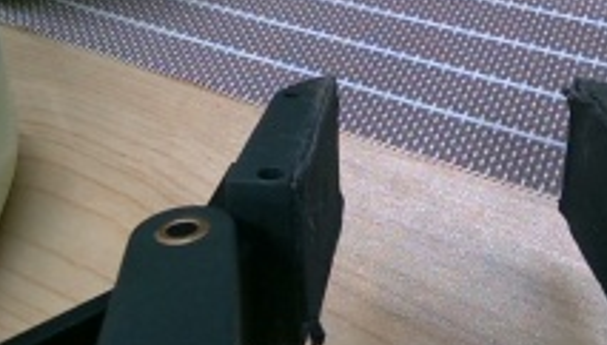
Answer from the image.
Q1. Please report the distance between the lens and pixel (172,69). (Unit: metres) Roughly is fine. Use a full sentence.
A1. The camera is separated from pixel (172,69) by 0.17 m.

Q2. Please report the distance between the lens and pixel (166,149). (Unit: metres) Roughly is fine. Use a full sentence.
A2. The camera is separated from pixel (166,149) by 0.16 m.

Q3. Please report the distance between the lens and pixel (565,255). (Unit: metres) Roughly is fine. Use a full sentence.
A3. The camera is separated from pixel (565,255) by 0.12 m.

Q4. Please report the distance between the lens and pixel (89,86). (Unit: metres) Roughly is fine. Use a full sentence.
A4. The camera is separated from pixel (89,86) by 0.17 m.

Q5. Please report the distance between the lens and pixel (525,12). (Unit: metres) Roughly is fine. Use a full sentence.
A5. The camera is separated from pixel (525,12) by 0.15 m.

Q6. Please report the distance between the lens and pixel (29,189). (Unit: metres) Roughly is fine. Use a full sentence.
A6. The camera is separated from pixel (29,189) by 0.16 m.

